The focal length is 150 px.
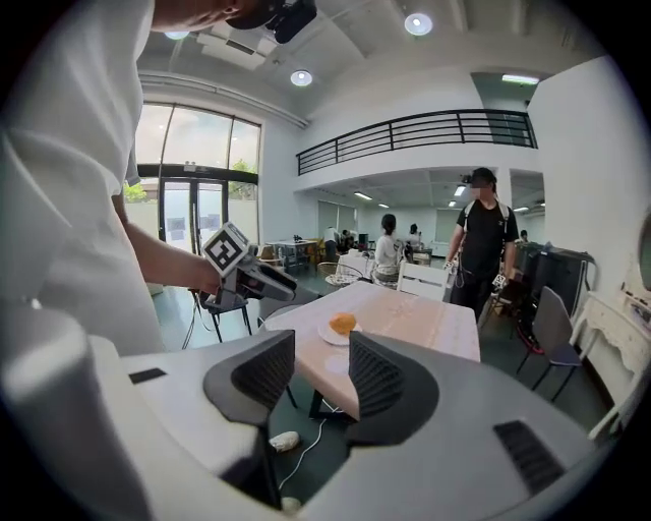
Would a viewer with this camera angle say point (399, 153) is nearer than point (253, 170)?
Yes

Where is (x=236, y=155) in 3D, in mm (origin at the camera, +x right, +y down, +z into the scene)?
(-2574, -2943, 3587)

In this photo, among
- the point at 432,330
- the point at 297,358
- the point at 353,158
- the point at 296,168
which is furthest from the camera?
the point at 296,168

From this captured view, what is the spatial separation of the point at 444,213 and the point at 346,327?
7728 mm

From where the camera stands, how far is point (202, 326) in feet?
5.471

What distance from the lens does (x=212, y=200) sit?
10.999 feet

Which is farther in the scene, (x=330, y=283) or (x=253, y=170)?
(x=253, y=170)

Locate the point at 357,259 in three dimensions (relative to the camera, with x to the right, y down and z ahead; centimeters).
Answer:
(46.0, 4.3, 218.9)

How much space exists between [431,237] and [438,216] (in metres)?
1.075

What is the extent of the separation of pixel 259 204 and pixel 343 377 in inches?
190.75

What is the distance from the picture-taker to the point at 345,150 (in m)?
3.695

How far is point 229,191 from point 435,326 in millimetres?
4899

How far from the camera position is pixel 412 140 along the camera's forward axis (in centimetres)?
260.7

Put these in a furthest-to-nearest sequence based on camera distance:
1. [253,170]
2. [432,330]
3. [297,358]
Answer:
[253,170] → [432,330] → [297,358]

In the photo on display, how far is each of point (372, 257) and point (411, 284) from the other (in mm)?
1078

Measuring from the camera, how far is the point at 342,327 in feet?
1.581

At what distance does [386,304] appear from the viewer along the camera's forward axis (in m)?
0.701

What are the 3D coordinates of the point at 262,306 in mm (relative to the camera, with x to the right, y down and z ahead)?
(-409, 325, 933)

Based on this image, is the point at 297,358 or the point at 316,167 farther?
the point at 316,167

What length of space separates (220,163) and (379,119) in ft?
14.053

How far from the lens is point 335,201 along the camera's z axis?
20.857 feet

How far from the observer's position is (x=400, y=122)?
103.60 inches

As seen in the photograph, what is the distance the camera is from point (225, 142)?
10.664 ft
